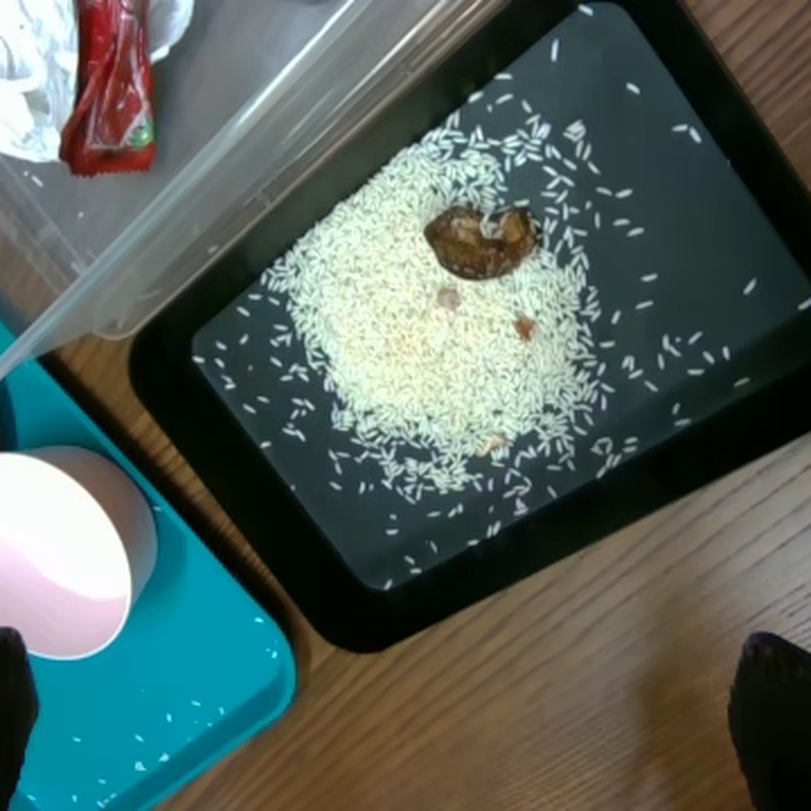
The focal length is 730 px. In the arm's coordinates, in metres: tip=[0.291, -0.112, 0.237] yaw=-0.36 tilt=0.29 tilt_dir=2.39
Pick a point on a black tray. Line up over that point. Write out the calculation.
Black tray: at (377, 582)
Going straight down, the gripper lands at: (532, 317)
Error right in the picture: about -0.071 m
Error up in the picture: about -0.144 m
Picture right, in the arm's axes = (cos(yaw), sin(yaw)) = (cos(-0.36), sin(-0.36)) = (0.936, -0.352)
Picture up, in the arm's axes = (-sin(yaw), cos(yaw)) = (0.352, 0.936)
Move = error right * picture right + error up * picture up = -0.071 * (0.936, -0.352) + (-0.144) * (0.352, 0.936) = (-0.117, -0.110) m
New position = tip + move = (0.291, -0.112) + (-0.117, -0.110) = (0.174, -0.222) m
Length of the move = sqrt((-0.117)^2 + (-0.110)^2) = 0.161 m
Lined up to begin with (within 0.02 m)? 0.161 >= 0.02, so no
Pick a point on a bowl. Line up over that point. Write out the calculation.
Bowl: at (48, 526)
Going straight down, the gripper lands at: (532, 317)
Error right in the picture: about -0.261 m
Error up in the picture: about -0.133 m
Picture right, in the arm's axes = (cos(yaw), sin(yaw)) = (cos(-0.36), sin(-0.36)) = (0.936, -0.352)
Picture up, in the arm's axes = (-sin(yaw), cos(yaw)) = (0.352, 0.936)
Move = error right * picture right + error up * picture up = -0.261 * (0.936, -0.352) + (-0.133) * (0.352, 0.936) = (-0.291, -0.033) m
New position = tip + move = (0.291, -0.112) + (-0.291, -0.033) = (0.000, -0.145) m
Length of the move = sqrt((-0.291)^2 + (-0.033)^2) = 0.293 m
Lined up to begin with (within 0.02 m)? 0.293 >= 0.02, so no
